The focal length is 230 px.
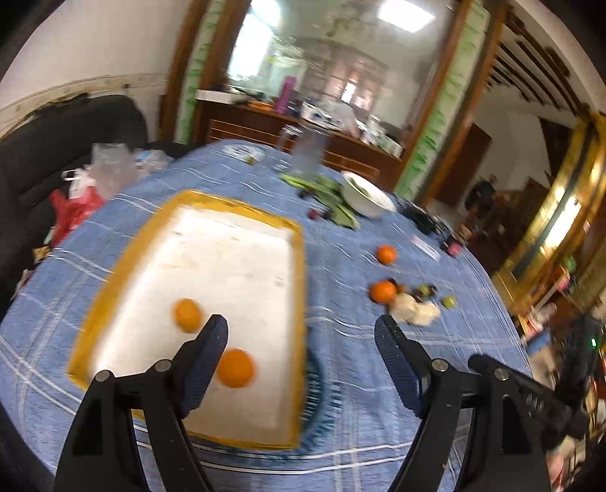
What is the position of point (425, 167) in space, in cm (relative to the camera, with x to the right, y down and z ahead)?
(78.9, -55.7, 125.1)

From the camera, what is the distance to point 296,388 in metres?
0.168

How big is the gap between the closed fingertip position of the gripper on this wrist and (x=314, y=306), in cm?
12.8

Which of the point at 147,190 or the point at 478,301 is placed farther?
the point at 478,301

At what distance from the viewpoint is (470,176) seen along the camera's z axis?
372.8 cm

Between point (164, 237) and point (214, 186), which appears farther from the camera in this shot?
point (214, 186)

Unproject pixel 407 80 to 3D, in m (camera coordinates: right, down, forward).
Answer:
(0.635, -1.043, 0.991)

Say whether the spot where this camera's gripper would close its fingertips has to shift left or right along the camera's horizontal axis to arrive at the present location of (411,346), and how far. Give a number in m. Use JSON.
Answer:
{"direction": "right", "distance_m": 0.045}

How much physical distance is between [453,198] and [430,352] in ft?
16.533

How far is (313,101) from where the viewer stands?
3.588 ft

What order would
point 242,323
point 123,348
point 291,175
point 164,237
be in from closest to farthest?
point 123,348, point 242,323, point 164,237, point 291,175

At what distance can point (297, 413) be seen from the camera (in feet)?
0.494

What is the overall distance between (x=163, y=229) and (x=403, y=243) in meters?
0.478

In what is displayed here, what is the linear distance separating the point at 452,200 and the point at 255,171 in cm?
494.8

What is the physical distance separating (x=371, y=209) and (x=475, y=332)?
0.348 metres

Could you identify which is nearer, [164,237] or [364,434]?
[364,434]

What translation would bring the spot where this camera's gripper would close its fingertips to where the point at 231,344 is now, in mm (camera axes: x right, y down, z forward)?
(-68, 53, 79)

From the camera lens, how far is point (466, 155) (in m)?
3.531

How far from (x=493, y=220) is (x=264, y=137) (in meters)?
3.495

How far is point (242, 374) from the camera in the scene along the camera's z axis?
16.7 cm

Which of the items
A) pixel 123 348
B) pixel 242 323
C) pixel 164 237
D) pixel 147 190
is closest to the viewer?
pixel 123 348

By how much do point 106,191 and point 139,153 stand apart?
1.346 feet

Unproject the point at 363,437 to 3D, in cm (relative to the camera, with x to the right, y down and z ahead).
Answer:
(5.5, 16.4, 15.6)

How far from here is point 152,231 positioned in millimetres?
236

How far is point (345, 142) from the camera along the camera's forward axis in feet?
3.570

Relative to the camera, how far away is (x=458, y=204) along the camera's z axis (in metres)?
4.133

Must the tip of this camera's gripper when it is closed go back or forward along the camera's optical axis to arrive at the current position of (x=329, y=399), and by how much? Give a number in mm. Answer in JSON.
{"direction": "forward", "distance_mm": 47}
